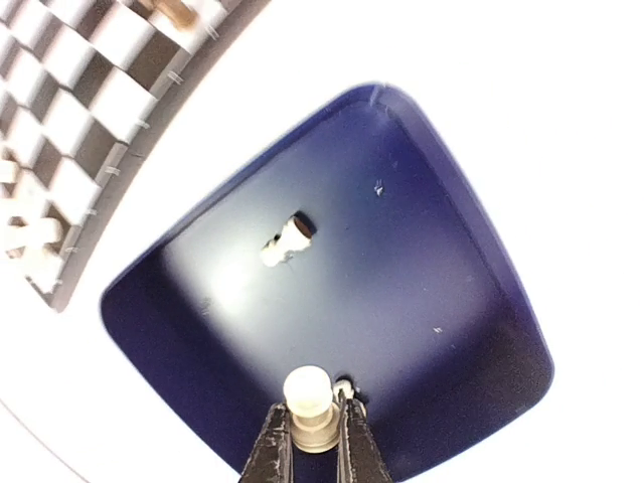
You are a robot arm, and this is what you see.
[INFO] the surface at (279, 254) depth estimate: 188mm
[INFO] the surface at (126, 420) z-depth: 233mm
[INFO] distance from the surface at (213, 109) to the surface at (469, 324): 196mm
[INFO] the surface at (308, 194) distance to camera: 184mm
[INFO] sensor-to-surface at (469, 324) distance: 193mm
